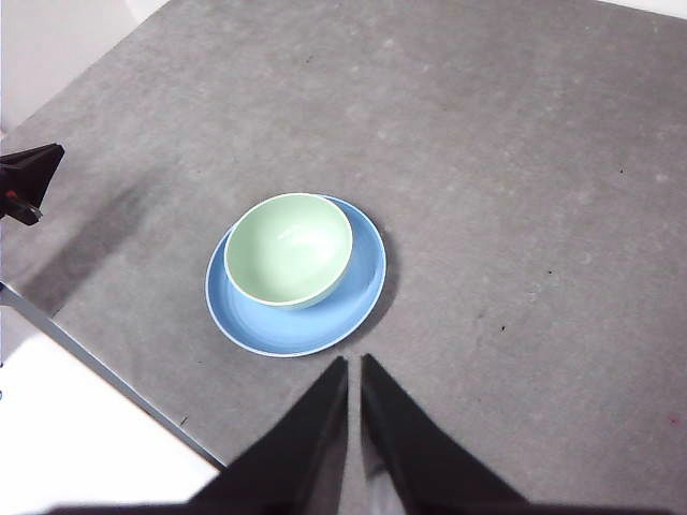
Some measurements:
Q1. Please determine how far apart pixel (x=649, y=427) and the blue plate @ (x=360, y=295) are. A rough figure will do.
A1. 29 cm

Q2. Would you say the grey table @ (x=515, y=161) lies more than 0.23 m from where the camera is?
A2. yes

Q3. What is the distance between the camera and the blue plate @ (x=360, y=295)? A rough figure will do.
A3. 51 cm

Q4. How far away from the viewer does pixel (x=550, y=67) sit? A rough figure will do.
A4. 64 cm

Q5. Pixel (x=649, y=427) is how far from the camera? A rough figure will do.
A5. 42 cm

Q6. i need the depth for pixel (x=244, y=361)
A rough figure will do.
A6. 50 cm

